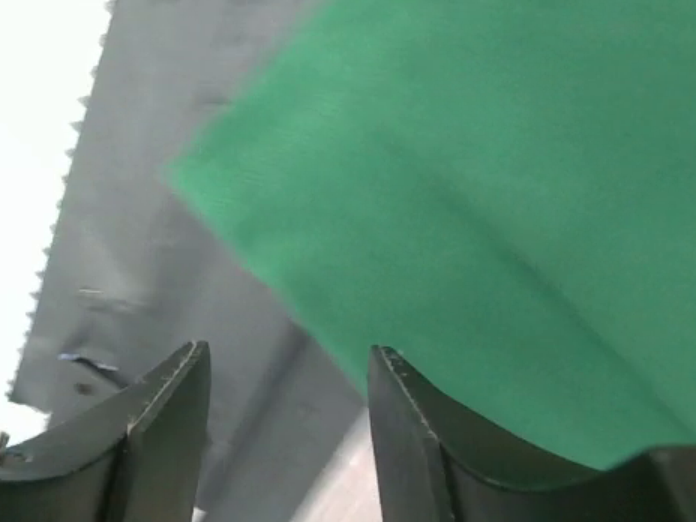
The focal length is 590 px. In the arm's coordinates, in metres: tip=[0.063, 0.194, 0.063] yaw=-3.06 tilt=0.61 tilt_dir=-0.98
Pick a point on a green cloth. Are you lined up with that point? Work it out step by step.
Green cloth: at (500, 168)
Going straight down, the gripper lands at: (338, 292)
Gap right in the image ≈ 0.046 m
Gap up in the image ≈ 0.044 m
Image right, in the arm's axes = (cos(yaw), sin(yaw)) = (cos(-3.06), sin(-3.06)) = (-0.997, -0.082)
Image up, in the arm's axes = (-sin(yaw), cos(yaw)) = (0.082, -0.997)
Move = gap right × image right + gap up × image up = 0.046 × (-0.997, -0.082) + 0.044 × (0.082, -0.997) = (-0.042, -0.048) m
Goal = tip + move = (0.063, 0.194) + (-0.042, -0.048) = (0.021, 0.146) m
Distance to move = √((-0.042)² + (-0.048)²) = 0.064 m
Lined up (within 0.02 m)? 0.064 ≥ 0.02, so no
